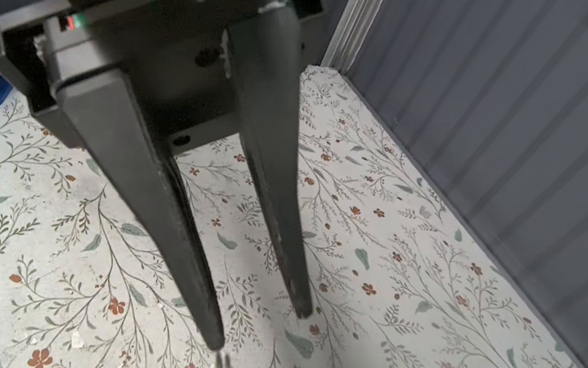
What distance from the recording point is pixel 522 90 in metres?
0.650

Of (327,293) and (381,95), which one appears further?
(381,95)

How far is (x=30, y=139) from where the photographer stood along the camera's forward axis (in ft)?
1.461

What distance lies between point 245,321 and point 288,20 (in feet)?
1.086

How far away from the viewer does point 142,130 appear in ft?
0.358

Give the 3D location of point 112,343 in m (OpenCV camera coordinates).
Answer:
(-0.156, 0.128, 0.327)

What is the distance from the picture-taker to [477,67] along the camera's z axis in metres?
0.709

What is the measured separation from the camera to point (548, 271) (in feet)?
2.031

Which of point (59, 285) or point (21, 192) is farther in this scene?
point (21, 192)

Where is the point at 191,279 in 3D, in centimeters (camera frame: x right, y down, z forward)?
(-3.0, 2.5, 11.2)

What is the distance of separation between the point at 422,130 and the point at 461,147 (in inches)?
3.47

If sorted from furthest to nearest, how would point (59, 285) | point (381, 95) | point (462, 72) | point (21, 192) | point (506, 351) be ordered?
point (381, 95)
point (462, 72)
point (506, 351)
point (21, 192)
point (59, 285)

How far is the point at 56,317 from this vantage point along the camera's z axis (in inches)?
12.66

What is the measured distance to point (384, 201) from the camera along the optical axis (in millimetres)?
637

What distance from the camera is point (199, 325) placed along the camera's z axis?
0.114 metres

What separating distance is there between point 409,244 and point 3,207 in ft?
1.631

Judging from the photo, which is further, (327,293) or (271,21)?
(327,293)

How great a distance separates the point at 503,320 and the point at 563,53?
0.337 m

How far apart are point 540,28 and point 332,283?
0.448 metres

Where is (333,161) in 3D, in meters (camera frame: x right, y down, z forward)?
(0.056, -0.032, 0.664)

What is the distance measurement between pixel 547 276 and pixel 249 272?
0.434 metres

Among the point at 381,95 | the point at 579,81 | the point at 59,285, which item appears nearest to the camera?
the point at 59,285

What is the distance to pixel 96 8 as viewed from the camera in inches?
4.39
